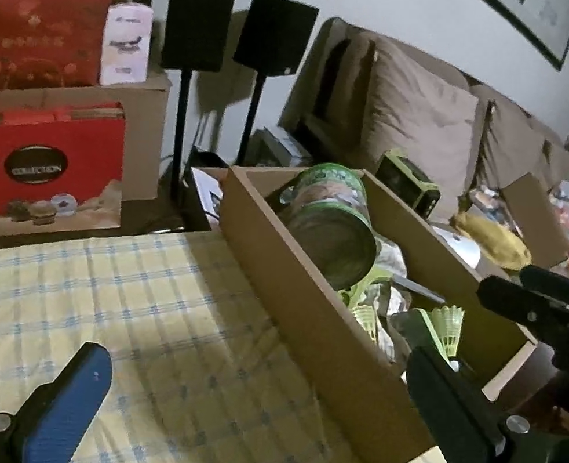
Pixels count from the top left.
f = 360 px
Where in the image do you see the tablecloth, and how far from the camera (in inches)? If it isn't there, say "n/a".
(86, 311), 12.2in
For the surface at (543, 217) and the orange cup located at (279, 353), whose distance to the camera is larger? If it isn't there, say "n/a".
n/a
